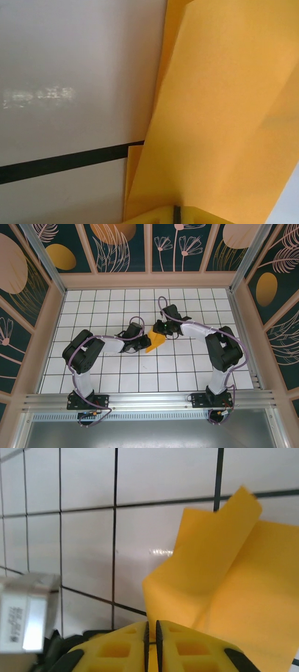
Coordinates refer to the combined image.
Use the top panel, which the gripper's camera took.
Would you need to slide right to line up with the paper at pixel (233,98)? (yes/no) yes
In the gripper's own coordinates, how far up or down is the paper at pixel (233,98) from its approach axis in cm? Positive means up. +3.1
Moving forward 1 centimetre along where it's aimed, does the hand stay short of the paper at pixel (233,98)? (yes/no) yes
